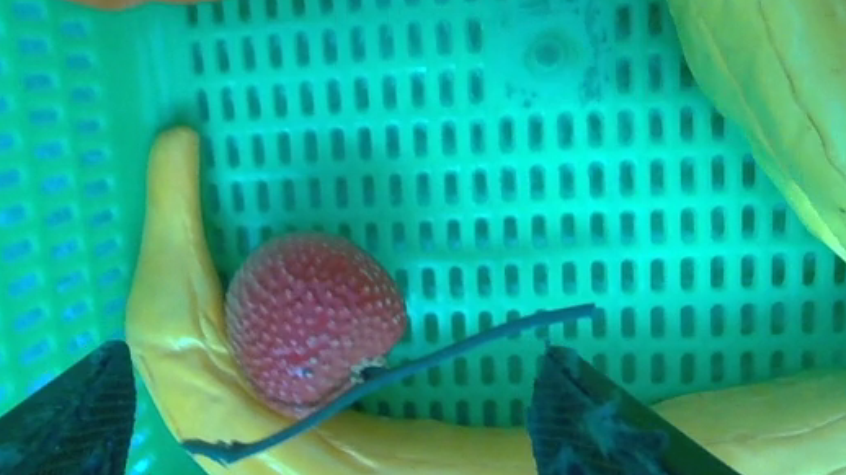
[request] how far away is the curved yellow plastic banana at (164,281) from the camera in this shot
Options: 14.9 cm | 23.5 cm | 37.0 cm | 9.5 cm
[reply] 14.9 cm
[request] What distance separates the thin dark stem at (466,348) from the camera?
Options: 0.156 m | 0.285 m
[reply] 0.156 m
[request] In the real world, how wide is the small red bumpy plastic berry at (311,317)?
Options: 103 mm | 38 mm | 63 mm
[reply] 38 mm
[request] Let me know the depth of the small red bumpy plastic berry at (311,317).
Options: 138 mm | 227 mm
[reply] 138 mm
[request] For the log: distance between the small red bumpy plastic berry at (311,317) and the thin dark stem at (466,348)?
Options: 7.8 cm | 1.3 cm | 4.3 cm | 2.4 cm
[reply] 4.3 cm
